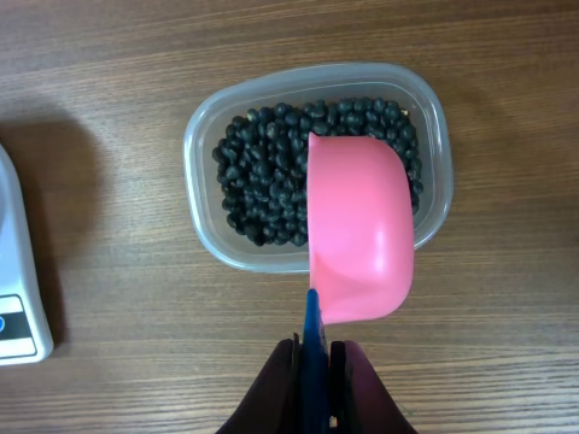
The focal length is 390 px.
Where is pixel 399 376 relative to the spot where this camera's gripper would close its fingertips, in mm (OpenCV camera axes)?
(82, 94, 214)

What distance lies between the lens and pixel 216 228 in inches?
10.18

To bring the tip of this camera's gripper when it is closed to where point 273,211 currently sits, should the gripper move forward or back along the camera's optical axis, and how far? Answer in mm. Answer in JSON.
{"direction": "forward", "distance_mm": 172}

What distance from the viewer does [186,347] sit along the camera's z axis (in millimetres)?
339

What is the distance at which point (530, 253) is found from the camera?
28.4 centimetres

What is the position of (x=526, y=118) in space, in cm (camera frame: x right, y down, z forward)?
(17.7, -7.4, 27.8)

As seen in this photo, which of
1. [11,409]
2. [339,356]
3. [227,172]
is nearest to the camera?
[339,356]

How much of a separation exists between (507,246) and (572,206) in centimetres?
5.6

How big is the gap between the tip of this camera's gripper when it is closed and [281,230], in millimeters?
178

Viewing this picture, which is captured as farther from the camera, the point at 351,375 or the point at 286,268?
the point at 286,268

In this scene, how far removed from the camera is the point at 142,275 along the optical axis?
0.34 m

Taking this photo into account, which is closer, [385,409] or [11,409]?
[385,409]

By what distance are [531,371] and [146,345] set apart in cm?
31.6

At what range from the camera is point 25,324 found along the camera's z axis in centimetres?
33.9

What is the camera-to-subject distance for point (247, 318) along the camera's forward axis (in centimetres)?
32.7

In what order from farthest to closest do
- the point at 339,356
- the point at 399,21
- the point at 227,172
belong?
the point at 399,21, the point at 227,172, the point at 339,356

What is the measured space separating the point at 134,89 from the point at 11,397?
0.30 metres

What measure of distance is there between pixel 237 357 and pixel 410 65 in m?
0.27

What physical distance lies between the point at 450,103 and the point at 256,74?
0.15 metres

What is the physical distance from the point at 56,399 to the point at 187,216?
210 millimetres

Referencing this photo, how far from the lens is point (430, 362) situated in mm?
304

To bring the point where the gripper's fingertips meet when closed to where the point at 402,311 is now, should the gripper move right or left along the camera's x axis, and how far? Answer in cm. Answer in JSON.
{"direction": "right", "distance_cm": 8.2}

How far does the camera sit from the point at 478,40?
0.28 m

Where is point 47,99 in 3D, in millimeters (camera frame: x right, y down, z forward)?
(-203, -99, 344)

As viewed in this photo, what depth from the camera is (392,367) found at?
309 mm

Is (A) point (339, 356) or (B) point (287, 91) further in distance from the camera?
(B) point (287, 91)

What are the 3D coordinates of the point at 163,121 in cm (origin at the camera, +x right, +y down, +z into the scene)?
(-10.2, -7.8, 32.7)
